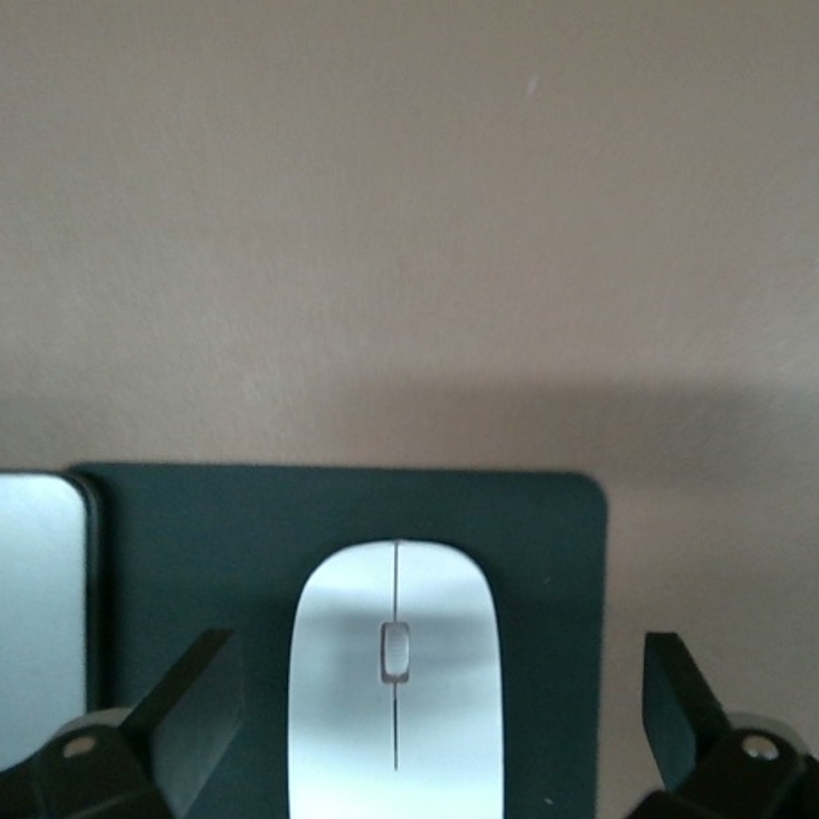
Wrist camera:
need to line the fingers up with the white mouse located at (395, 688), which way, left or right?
left
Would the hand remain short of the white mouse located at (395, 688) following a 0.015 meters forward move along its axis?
Yes.
